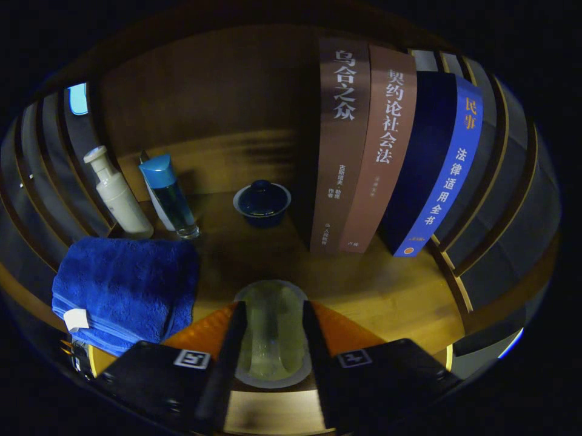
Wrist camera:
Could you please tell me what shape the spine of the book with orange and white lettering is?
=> It is a tall, narrow strip that looks slightly curved in this wide-angle view.
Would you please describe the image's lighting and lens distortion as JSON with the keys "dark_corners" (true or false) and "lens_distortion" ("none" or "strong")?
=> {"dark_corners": true, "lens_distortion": "strong"}
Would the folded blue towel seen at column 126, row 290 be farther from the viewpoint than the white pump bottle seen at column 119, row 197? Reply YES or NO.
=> NO
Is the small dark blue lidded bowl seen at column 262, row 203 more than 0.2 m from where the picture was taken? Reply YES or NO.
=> YES
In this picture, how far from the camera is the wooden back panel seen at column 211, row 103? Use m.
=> roughly 0.222 m
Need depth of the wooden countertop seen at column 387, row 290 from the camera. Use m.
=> roughly 0.199 m
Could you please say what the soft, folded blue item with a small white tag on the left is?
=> A folded towel
